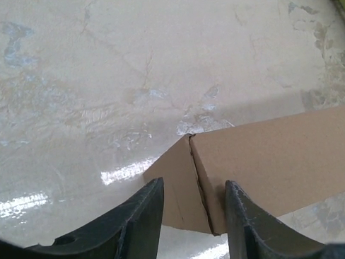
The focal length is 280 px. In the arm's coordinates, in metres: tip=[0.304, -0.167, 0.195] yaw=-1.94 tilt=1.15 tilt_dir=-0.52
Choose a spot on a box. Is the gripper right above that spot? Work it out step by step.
Box: pixel (310, 152)
Going straight down, the gripper lands at: (145, 203)
Offset right in the picture ≈ 0.087 m
Offset up in the picture ≈ 0.028 m
Picture right, in the arm's axes = (cos(yaw), sin(yaw)) = (cos(-1.94), sin(-1.94)) = (-0.361, -0.933)
Picture up, in the arm's axes = (-sin(yaw), cos(yaw)) = (0.933, -0.361)
Move = offset right * picture right + offset up * picture up = 0.087 * (-0.361, -0.933) + 0.028 * (0.933, -0.361) = (-0.005, -0.091) m
Goal = tip + move = (0.304, -0.167) + (-0.005, -0.091) = (0.299, -0.258) m
Length of the move = sqrt((-0.005)^2 + (-0.091)^2) = 0.091 m
Lined up (within 0.02 m)? 0.091 >= 0.02, so no
